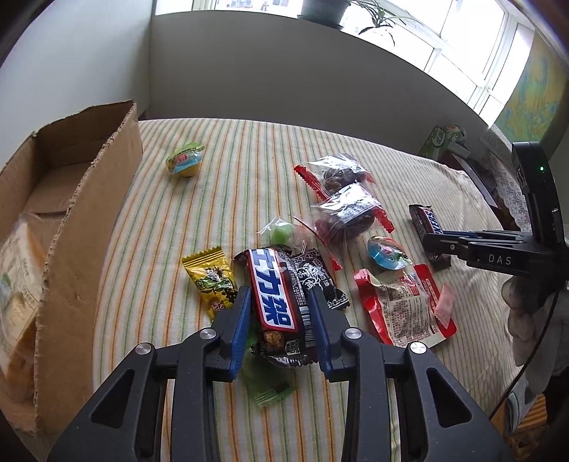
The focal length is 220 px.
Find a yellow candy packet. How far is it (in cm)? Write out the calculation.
Location: (210, 281)
Edge pixels: (197, 289), (232, 271)
Size in pixels = sqrt((232 - 197)^2 + (289 - 271)^2) = 39 px
True size ≈ 2.4 cm
Depth = focal length * true size / size in pixels = 220 * 2.4 / 39 = 13.5 cm
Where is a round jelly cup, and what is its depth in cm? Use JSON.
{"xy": [187, 162], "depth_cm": 16.8}
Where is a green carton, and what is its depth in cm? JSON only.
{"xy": [441, 140], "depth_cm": 67.4}
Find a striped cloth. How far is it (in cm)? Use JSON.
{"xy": [213, 199], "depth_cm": 17.2}
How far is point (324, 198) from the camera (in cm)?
18.8
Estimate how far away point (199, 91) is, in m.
0.535
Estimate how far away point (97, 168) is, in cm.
9.2
